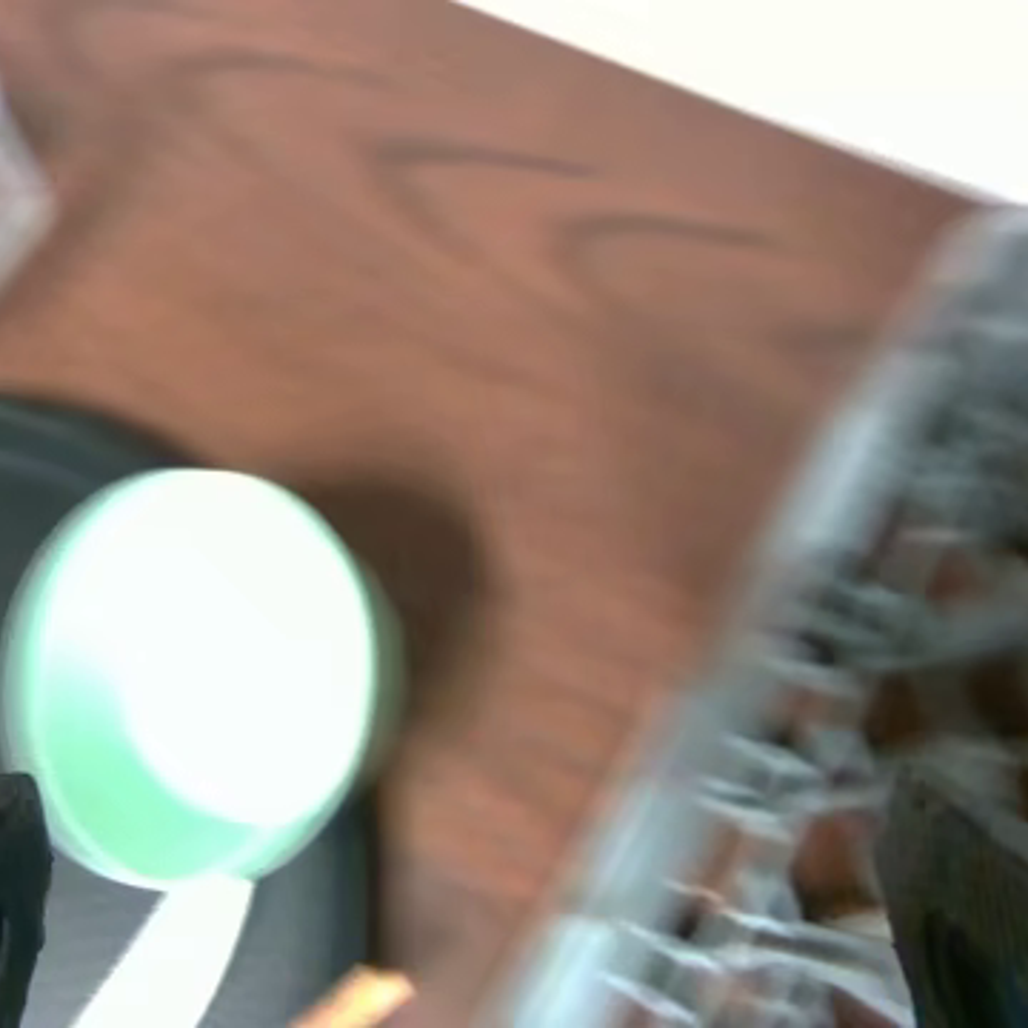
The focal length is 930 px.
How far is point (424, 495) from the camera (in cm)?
35.1
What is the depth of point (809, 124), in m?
0.40
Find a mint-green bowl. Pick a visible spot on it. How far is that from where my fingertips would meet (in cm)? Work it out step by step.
Where the fingertips would meet: pixel (458, 849), depth ≈ 9.5 cm
Mint-green bowl: pixel (198, 629), depth ≈ 30.3 cm
Forward = object depth − fingertip depth = 30.3 − 9.5 = 20.8 cm
Right of the fingertips ≈ -8.5 cm
Down from the fingertips ≈ 0.4 cm
Straight-line distance = √(forward² + right² + down²) = √(20.8² + (-8.5)² + 0.4²) = 22.5 cm
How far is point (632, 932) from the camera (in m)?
0.27
